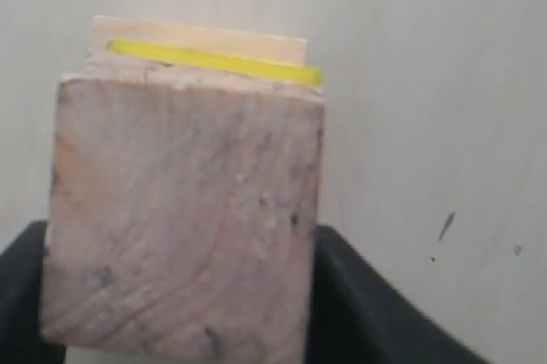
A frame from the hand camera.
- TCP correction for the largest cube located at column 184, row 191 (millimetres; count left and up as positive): [1, 26]
